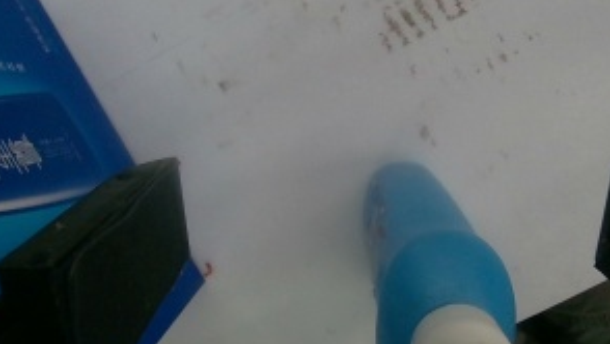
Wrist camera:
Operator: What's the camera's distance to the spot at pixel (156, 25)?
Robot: 31.6 cm
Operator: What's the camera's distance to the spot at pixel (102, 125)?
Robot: 31.7 cm
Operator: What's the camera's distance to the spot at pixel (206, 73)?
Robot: 31.9 cm
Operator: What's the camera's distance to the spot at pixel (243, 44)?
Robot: 31.3 cm
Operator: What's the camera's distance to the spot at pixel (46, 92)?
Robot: 27.9 cm
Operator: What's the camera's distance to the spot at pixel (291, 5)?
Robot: 30.5 cm
